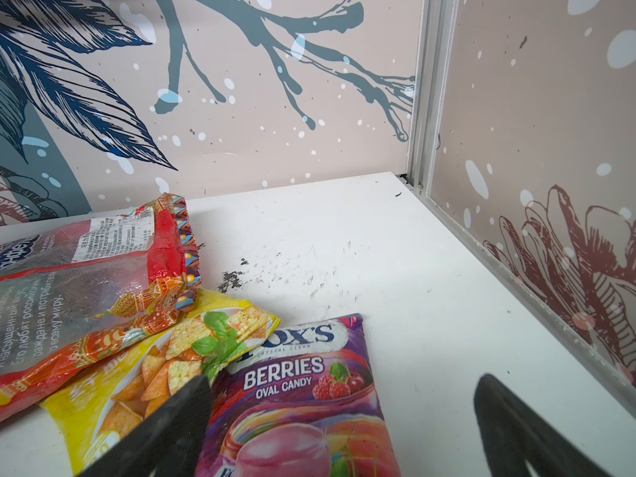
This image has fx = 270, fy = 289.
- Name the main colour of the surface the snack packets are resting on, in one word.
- White
- how much left or right till im lined up with the purple packet at (301, 392)
Tell me briefly.
- 2.5 cm left, approximately.
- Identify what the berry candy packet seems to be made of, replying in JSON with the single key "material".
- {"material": "plastic"}
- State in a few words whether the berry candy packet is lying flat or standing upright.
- lying flat
